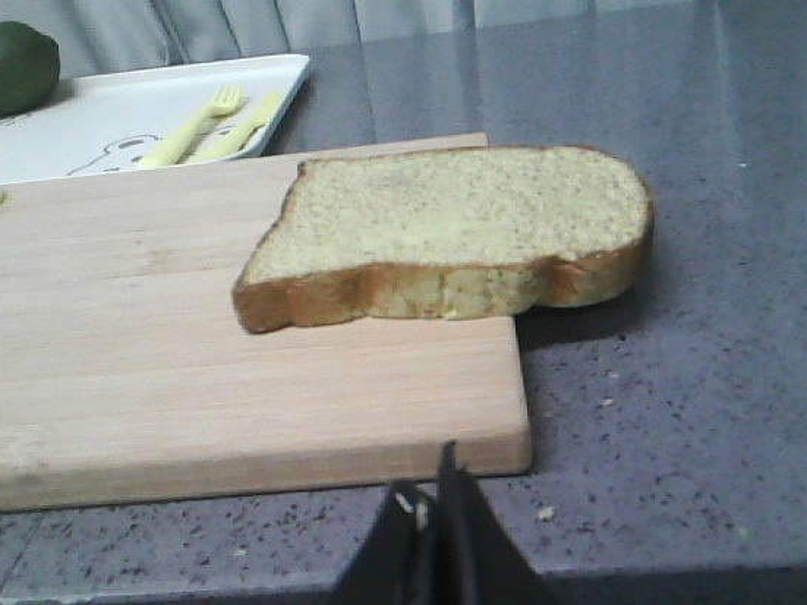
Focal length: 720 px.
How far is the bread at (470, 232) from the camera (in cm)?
25.2
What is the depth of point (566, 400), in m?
0.223
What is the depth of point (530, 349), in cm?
24.9
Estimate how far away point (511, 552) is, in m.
0.088
